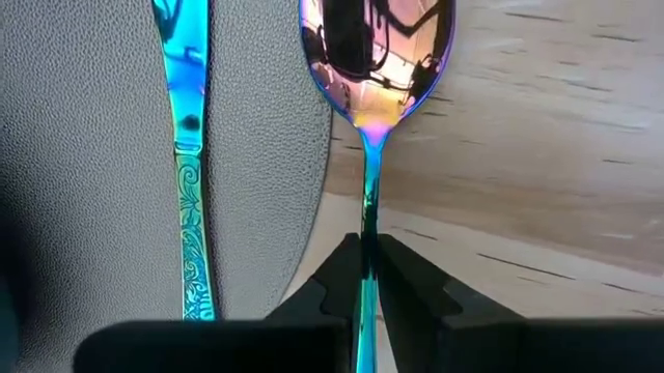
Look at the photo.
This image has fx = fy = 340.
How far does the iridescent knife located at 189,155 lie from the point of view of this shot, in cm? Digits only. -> 12.4
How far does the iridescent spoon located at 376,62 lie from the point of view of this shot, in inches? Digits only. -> 3.4
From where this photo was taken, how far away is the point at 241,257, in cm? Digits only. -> 14.2
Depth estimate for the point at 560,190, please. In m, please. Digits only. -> 0.111
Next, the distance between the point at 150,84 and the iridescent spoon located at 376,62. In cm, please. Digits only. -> 8.6
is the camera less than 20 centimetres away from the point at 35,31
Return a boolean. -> true
